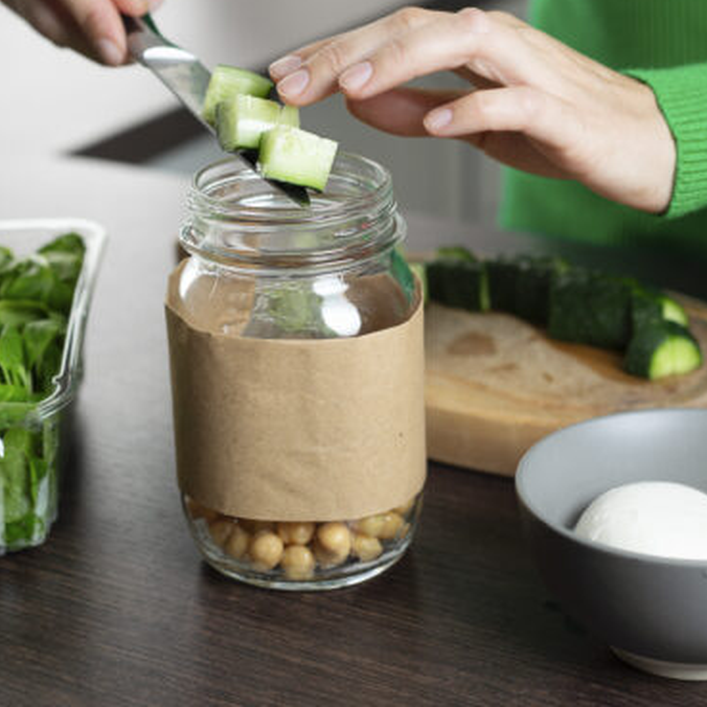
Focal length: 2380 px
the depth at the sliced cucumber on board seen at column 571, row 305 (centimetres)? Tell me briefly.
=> The camera is 95.3 centimeters from the sliced cucumber on board seen at column 571, row 305.
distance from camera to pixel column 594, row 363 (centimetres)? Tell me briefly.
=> 94.5 centimeters, roughly.
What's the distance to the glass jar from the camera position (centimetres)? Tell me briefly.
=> 77.8 centimeters or so.
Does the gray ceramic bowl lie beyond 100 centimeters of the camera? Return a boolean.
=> false
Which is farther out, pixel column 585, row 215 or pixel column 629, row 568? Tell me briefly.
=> The farther one is pixel column 585, row 215.
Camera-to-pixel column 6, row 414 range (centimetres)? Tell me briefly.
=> It's 80.9 centimeters away.
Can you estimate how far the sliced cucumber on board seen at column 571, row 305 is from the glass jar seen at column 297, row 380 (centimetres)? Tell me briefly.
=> About 20.9 centimeters, straight-line.
